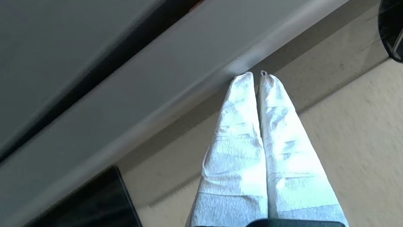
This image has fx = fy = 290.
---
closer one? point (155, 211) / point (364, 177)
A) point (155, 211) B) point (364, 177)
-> B) point (364, 177)
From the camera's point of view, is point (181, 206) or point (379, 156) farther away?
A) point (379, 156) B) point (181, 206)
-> B) point (181, 206)
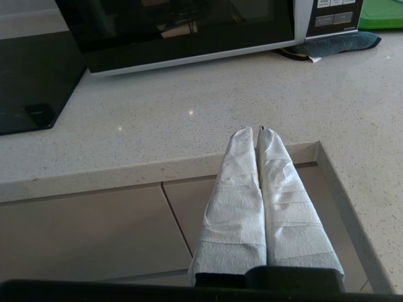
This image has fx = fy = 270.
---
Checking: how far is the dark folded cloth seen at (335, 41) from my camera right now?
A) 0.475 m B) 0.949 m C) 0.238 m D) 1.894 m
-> A) 0.475 m
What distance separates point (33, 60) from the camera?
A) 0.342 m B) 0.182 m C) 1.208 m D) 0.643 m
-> D) 0.643 m
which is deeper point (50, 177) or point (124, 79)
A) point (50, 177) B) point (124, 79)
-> B) point (124, 79)
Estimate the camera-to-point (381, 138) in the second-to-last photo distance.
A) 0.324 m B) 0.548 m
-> A) 0.324 m
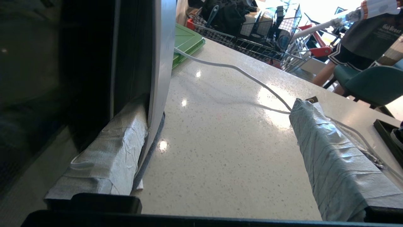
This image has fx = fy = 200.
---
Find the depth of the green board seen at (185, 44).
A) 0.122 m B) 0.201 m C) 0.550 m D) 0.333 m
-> C) 0.550 m
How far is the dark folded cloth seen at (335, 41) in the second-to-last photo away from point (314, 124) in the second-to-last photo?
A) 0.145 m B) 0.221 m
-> B) 0.221 m
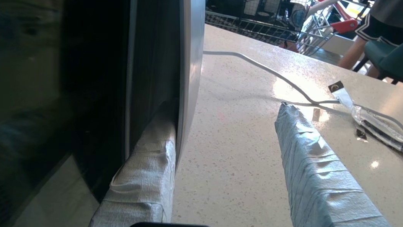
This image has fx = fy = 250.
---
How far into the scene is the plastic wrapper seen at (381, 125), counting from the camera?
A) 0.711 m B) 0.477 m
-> B) 0.477 m
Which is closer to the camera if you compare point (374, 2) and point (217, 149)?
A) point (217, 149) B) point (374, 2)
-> A) point (217, 149)
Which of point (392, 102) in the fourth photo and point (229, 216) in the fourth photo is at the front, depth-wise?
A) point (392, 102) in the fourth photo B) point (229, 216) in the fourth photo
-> B) point (229, 216) in the fourth photo
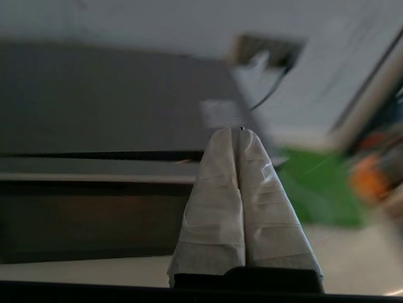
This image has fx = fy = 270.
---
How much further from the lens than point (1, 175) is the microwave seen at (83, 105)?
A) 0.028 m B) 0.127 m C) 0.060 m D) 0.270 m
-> B) 0.127 m
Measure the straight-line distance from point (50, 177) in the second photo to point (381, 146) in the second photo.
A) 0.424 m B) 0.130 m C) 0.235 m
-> A) 0.424 m
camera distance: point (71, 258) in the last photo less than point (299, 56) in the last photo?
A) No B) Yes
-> B) Yes
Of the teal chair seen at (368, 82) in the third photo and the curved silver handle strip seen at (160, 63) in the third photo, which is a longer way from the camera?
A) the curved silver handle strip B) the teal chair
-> B) the teal chair
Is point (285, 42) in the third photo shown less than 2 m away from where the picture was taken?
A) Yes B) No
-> A) Yes
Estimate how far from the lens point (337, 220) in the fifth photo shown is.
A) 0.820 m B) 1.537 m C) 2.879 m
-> A) 0.820 m
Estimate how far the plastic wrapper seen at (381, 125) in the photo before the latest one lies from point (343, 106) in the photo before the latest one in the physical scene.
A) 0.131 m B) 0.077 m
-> B) 0.077 m
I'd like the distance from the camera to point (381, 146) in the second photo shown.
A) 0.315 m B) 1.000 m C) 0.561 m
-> A) 0.315 m
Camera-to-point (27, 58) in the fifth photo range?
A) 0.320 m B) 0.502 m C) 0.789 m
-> B) 0.502 m
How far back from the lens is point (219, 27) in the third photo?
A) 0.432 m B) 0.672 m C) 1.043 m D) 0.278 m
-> C) 1.043 m
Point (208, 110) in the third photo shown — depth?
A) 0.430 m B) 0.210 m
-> A) 0.430 m
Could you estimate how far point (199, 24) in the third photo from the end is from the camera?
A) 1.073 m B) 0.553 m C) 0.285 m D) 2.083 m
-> A) 1.073 m
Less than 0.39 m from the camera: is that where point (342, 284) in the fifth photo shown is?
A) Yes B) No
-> B) No
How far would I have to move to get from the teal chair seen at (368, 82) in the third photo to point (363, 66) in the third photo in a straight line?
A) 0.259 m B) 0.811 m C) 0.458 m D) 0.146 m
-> C) 0.458 m
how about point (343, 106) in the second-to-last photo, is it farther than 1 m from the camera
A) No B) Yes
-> A) No
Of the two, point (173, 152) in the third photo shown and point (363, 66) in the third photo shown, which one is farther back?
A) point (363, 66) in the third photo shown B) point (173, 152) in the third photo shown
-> A) point (363, 66) in the third photo shown
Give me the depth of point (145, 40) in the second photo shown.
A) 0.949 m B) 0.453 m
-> B) 0.453 m
